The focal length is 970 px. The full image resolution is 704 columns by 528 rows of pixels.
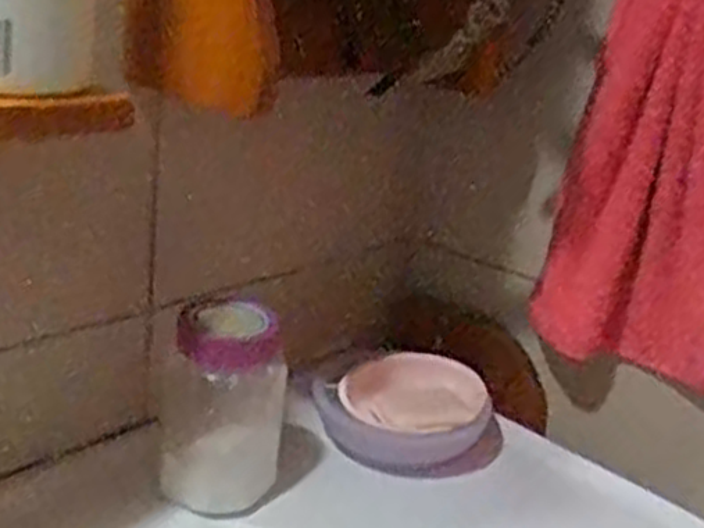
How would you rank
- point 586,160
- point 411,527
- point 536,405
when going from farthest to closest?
point 536,405 → point 586,160 → point 411,527

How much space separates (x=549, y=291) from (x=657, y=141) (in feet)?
0.506

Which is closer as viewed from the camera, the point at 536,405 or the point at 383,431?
the point at 383,431

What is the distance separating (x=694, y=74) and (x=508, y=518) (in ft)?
1.051

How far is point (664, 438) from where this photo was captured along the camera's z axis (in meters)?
0.738

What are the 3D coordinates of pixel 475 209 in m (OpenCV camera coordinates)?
(0.099, -0.044, 0.773)

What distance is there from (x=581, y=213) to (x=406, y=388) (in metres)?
0.185

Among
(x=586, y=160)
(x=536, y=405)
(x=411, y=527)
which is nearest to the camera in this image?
(x=411, y=527)

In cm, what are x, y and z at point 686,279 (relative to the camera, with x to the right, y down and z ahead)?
(23.6, 1.1, 68.1)

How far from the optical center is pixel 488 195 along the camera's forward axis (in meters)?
0.764

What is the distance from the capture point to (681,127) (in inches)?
25.63

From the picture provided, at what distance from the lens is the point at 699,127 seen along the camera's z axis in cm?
64.2

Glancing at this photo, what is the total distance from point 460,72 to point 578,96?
0.096 metres

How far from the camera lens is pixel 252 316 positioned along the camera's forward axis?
0.591 m

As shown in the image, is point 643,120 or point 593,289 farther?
point 593,289

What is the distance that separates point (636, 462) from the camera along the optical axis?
76.4cm

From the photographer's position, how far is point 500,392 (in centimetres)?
82.0

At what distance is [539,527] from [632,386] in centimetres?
15.8

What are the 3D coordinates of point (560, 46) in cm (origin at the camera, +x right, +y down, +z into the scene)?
(14.6, -15.2, 67.7)

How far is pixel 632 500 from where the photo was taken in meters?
0.654

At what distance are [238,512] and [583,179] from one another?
341 mm

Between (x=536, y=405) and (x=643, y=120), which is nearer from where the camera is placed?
(x=643, y=120)

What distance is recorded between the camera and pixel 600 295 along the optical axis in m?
0.733
